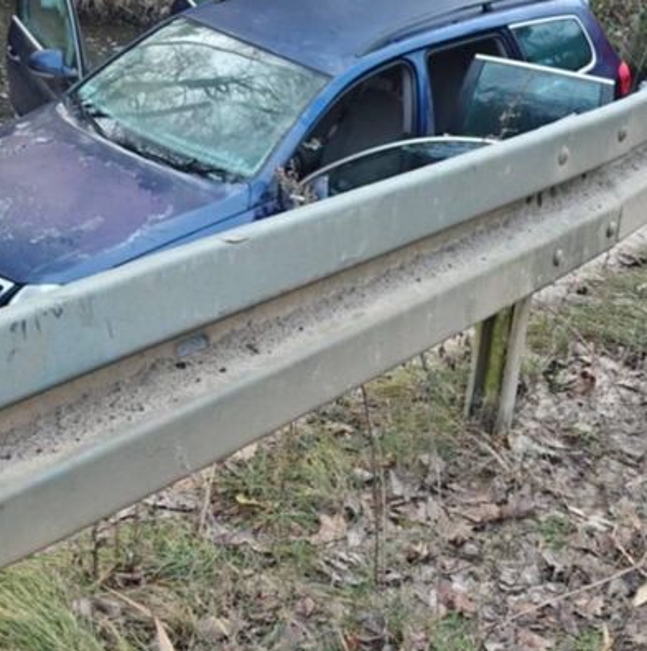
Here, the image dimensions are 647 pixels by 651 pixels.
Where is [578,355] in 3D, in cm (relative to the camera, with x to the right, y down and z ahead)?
(83, 9, 407)

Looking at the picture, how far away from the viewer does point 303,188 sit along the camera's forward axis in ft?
17.7

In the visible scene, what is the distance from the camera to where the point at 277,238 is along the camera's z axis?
2.46 m

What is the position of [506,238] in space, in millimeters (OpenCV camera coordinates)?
(474, -227, 3227)

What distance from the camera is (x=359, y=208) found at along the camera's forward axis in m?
2.67

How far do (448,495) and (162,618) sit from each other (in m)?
0.90

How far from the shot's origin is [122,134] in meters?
5.99

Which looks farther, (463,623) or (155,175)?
(155,175)

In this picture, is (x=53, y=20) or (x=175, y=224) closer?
(x=175, y=224)

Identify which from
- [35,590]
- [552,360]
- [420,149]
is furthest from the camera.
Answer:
[420,149]

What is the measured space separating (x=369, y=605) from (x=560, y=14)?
4777mm

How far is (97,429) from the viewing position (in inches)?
86.5

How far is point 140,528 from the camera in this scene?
3.14m

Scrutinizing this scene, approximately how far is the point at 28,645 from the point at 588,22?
5.44 m

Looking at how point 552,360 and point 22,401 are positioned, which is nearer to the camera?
point 22,401

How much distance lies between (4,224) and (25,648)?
120 inches

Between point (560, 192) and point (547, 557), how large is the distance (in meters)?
1.00

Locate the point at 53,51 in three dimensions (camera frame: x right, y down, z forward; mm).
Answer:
(-1518, -1535, 6857)

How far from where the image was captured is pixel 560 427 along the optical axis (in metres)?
3.66

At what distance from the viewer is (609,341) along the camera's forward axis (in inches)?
164

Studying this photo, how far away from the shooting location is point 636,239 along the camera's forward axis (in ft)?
17.2

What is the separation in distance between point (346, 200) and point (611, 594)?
1.16m

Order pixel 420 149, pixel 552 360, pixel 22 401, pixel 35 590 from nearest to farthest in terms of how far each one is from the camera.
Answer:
pixel 22 401 < pixel 35 590 < pixel 552 360 < pixel 420 149
